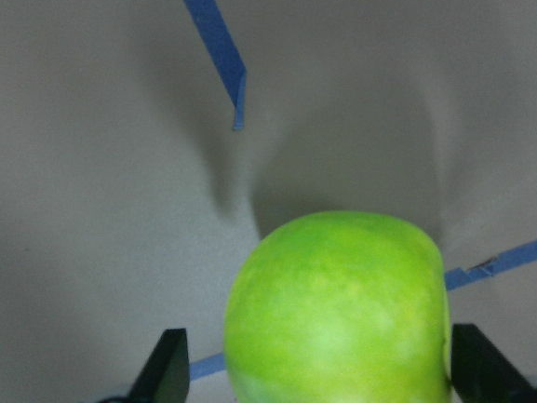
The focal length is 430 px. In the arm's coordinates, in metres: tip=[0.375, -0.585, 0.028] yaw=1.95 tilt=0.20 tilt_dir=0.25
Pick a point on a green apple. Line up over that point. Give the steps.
Green apple: at (337, 310)
Going straight down, the gripper lands at: (313, 287)
Offset right in the image ≈ 0.004 m
Offset up in the image ≈ 0.034 m, ignoring height (the point only appears below the landing spot because of the viewpoint)
Image right, in the arm's axes = (cos(yaw), sin(yaw)) = (cos(1.95), sin(1.95)) = (-0.370, 0.929)
Image up, in the arm's axes = (-sin(yaw), cos(yaw)) = (-0.929, -0.370)
Move = offset right * image right + offset up * image up = 0.004 * (-0.370, 0.929) + 0.034 * (-0.929, -0.370) = (-0.033, -0.009) m
Goal = tip + move = (0.375, -0.585) + (-0.033, -0.009) = (0.342, -0.594) m
Distance to move = sqrt((-0.033)^2 + (-0.009)^2) = 0.034 m
Lined up to begin with (within 0.02 m)? 0.034 >= 0.02, so no
